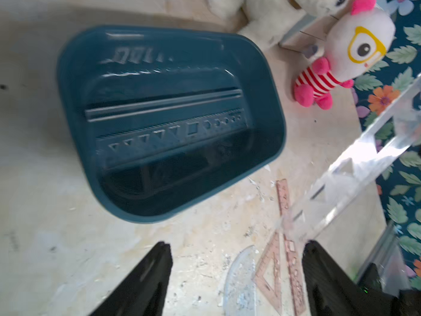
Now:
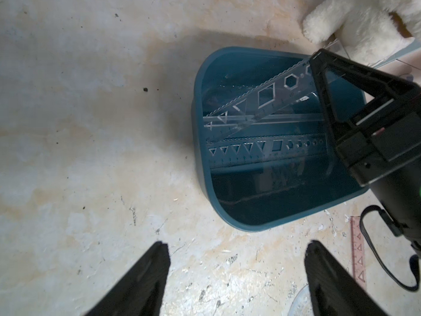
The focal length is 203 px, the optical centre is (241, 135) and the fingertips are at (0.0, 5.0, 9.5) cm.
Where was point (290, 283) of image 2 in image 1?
[223, 256]
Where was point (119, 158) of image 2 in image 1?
out of view
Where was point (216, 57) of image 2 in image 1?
[85, 39]
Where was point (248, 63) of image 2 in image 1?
[134, 44]
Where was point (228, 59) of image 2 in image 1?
[103, 40]
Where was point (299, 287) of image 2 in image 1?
[233, 257]
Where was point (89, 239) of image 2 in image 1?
out of view
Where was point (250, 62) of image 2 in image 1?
[136, 42]
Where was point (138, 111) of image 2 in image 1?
out of view
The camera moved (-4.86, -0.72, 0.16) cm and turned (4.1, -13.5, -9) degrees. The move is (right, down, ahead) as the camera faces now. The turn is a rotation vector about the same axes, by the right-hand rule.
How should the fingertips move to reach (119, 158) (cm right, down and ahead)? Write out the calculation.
Match in image 1: out of view, so can't triangulate
Estimated depth ≈ 19.8 cm
Right of the camera ≈ -11.8 cm
Down from the camera ≈ 2.1 cm
From the fingertips = (right, down, depth) - fingertips = (-11.8, 2.1, 19.8) - (0.0, 5.0, 9.5) = (-11.8, -2.9, 10.3) cm
Between the fingers? no
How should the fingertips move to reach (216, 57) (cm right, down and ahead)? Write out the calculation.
Match in image 1: (85, 39)
Lens distortion: small
Corrected for the turn = (85, 39) rotated by (-4.1, 13.5, 9) degrees = (166, 51)
Shift in x = 166 - 216 = -50 px
Pixels from centre = 166 - 241 = -75 px
Depth = (focal length * move right - pixels from centre * move ahead) / shift = (203 * (-4.86) - (-75) * 0.16) / (-50) = (-986.58 - (-12)) / (-50) = -974.58 / (-50) = 19.5 cm
Right of the camera ≈ -2.4 cm
Down from the camera ≈ -7.0 cm
From the fingertips = (right, down, depth) - fingertips = (-2.4, -7.0, 19.5) - (0.0, 5.0, 9.5) = (-2.4, -12.0, 10.0) cm
Between the fingers? no
